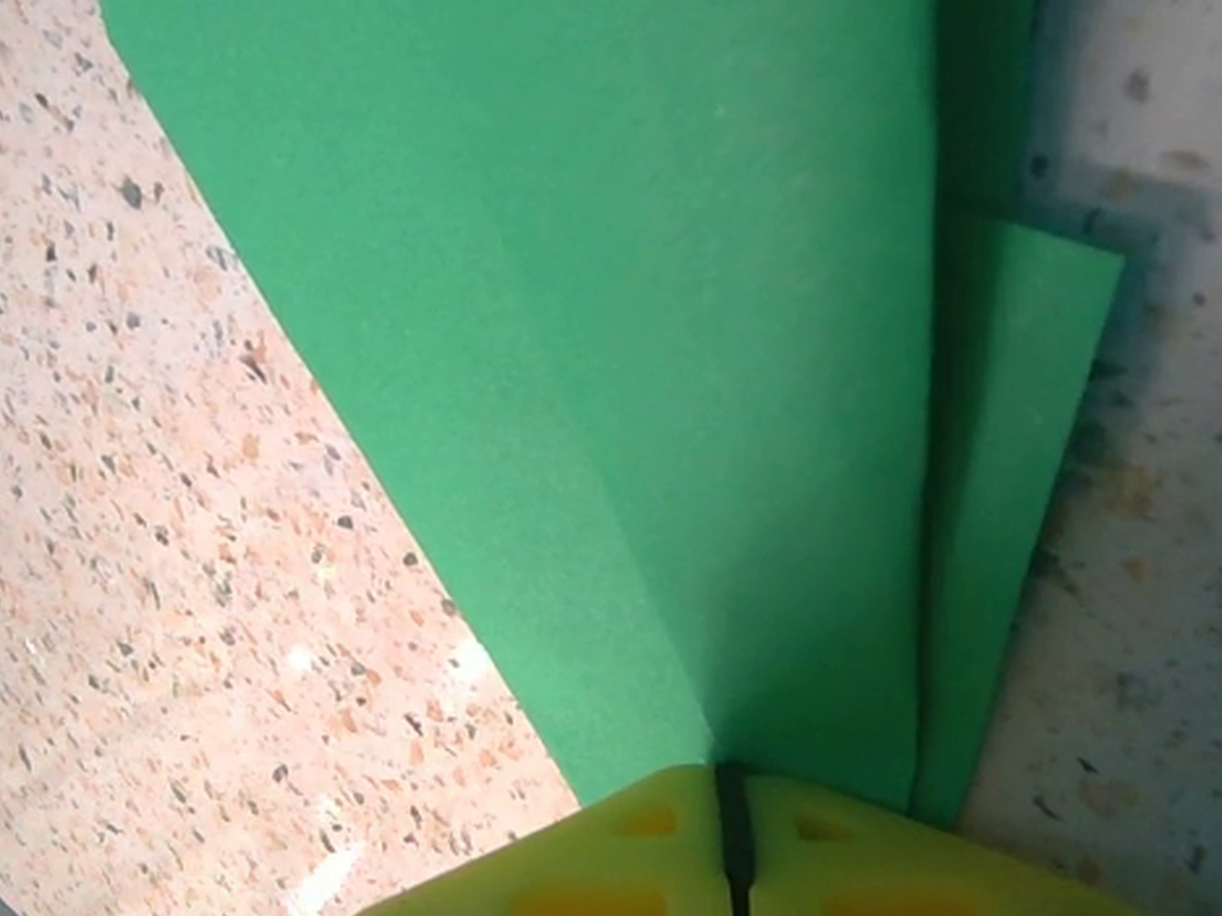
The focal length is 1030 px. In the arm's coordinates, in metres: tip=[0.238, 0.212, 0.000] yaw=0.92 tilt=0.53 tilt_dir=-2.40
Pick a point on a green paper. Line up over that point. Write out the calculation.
Green paper: pixel (545, 95)
Where the gripper would land: (748, 823)
Offset right in the picture ~ -0.014 m
Offset up in the picture ~ 0.063 m
Picture right, in the arm's axes = (cos(yaw), sin(yaw)) = (cos(0.92), sin(0.92)) = (0.606, 0.796)
Picture up, in the arm's axes = (-sin(yaw), cos(yaw)) = (-0.796, 0.606)
Move = offset right * picture right + offset up * picture up = -0.014 * (0.606, 0.796) + 0.063 * (-0.796, 0.606) = (-0.059, 0.027) m
Goal = tip + move = (0.238, 0.212) + (-0.059, 0.027) = (0.179, 0.239) m
Length of the move = sqrt((-0.059)**2 + 0.027**2) = 0.065 m
Lined up before the move (within 0.02 m)? 0.065 >= 0.02, so no
